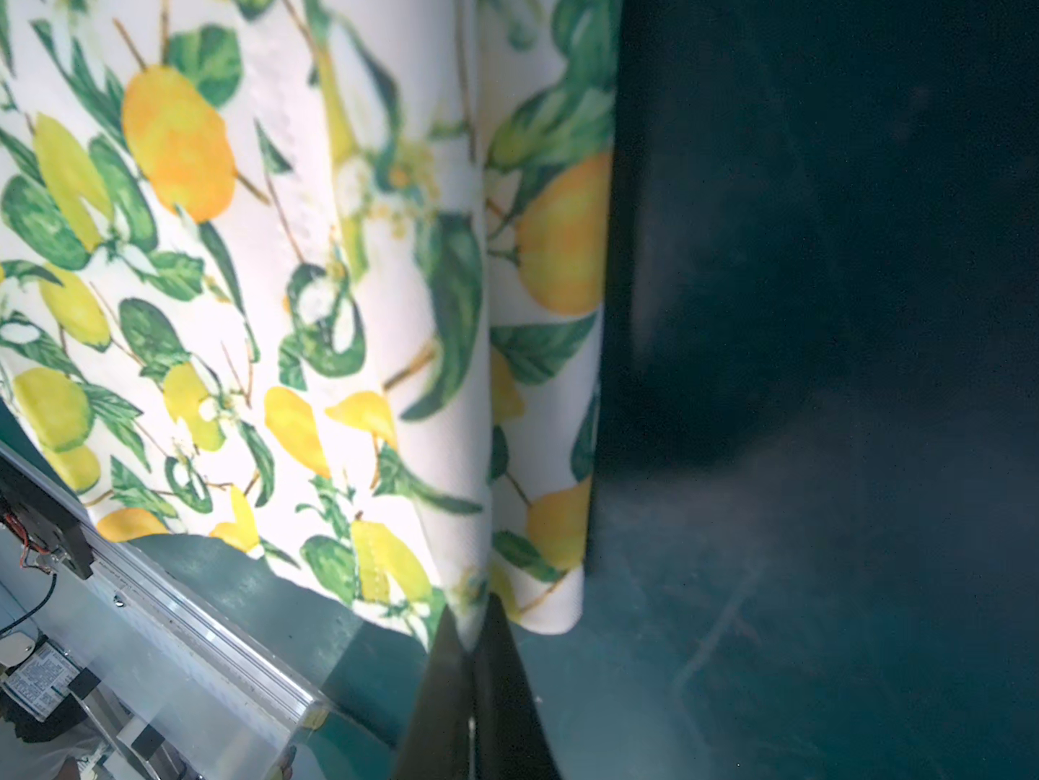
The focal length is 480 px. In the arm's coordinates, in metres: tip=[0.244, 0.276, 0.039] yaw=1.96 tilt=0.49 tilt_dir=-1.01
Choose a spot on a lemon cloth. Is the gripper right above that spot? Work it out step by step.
Lemon cloth: pixel (234, 180)
Going straight down, the gripper lands at: (508, 518)
Offset right in the image ≈ -0.050 m
Offset up in the image ≈ 0.071 m
Image right, in the arm's axes = (cos(yaw), sin(yaw)) = (cos(1.96), sin(1.96)) = (-0.379, 0.925)
Image up, in the arm's axes = (-sin(yaw), cos(yaw)) = (-0.925, -0.379)
Move = offset right × image right + offset up × image up = -0.050 × (-0.379, 0.925) + 0.071 × (-0.925, -0.379) = (-0.047, -0.073) m
New position = tip + move = (0.244, 0.276) + (-0.047, -0.073) = (0.197, 0.203) m
Distance to move = √((-0.047)² + (-0.073)²) = 0.087 m
Lined up (within 0.02 m)? 0.087 ≥ 0.02, so no
